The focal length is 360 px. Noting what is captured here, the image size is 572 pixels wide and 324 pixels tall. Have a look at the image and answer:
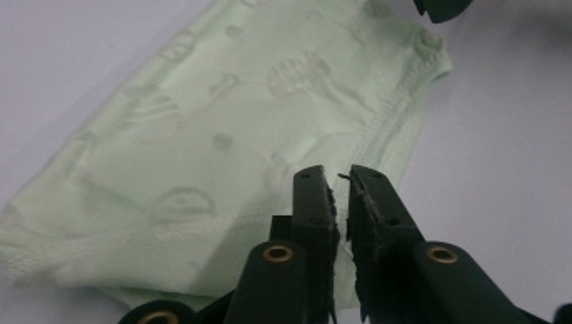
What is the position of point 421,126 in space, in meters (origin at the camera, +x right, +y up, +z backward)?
(0.070, 0.018, -0.183)

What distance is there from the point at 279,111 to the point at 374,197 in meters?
0.092

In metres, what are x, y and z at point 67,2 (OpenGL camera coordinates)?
(-0.108, 0.079, -0.188)

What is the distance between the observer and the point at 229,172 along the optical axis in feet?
0.470

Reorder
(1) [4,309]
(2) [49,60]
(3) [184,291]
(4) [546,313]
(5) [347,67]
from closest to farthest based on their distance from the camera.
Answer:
(3) [184,291]
(1) [4,309]
(4) [546,313]
(2) [49,60]
(5) [347,67]

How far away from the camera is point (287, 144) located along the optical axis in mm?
161

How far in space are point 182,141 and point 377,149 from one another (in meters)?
0.087

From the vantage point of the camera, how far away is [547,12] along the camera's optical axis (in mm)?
260

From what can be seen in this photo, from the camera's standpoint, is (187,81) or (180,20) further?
(180,20)

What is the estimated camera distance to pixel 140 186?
0.422 feet

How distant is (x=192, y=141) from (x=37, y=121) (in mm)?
63

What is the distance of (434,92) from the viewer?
0.649ft

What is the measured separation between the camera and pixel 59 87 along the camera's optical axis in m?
0.161

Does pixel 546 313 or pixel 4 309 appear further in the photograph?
pixel 546 313

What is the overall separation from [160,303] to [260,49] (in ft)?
0.505

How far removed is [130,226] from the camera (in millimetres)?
118

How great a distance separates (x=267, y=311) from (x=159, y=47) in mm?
161

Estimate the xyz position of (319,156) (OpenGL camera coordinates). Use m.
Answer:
(0.015, 0.002, -0.161)

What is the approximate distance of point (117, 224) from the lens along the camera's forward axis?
11.7cm

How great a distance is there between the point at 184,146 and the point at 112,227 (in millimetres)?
44

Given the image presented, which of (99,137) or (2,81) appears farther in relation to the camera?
(2,81)

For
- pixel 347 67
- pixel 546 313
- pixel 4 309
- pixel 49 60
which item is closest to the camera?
pixel 4 309

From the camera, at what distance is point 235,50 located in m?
0.188
